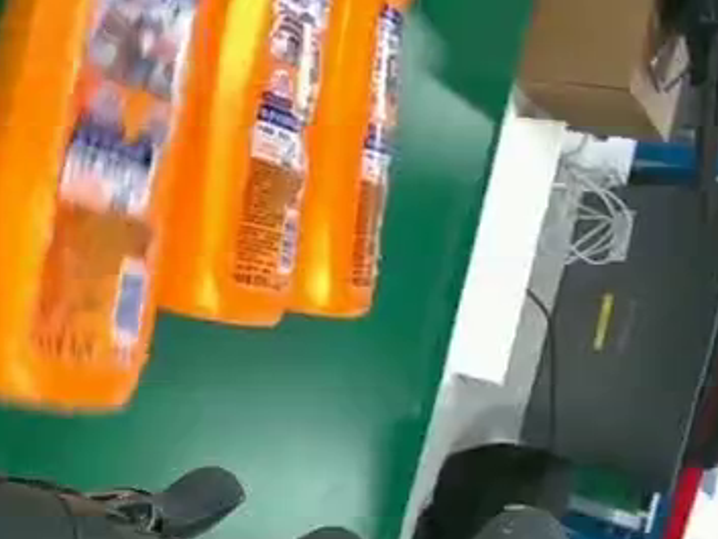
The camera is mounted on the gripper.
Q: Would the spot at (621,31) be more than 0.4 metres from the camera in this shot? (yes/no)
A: Yes
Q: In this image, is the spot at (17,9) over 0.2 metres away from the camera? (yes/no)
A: Yes
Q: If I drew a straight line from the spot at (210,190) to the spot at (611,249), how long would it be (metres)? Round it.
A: Roughly 0.76 metres
